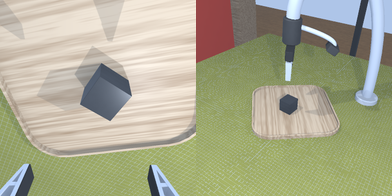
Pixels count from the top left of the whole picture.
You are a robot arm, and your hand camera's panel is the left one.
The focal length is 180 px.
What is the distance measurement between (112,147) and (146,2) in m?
0.238

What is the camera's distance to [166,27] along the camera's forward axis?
223 mm

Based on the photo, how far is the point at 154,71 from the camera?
25.3cm

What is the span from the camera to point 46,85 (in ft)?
0.901

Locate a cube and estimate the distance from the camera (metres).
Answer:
(106, 92), 0.221 metres

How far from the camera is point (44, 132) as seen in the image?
0.324m

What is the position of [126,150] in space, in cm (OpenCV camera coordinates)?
(5.2, 9.4, 32.0)

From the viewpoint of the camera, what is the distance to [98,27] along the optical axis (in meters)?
0.229

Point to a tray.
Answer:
(116,36)

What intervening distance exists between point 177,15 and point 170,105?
13.1cm

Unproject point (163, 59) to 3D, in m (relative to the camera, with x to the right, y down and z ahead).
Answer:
(0.090, -0.053, 0.244)

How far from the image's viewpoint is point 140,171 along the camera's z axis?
1.205 ft

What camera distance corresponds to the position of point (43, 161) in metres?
0.368

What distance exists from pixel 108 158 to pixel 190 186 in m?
0.195

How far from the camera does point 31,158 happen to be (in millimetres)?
365
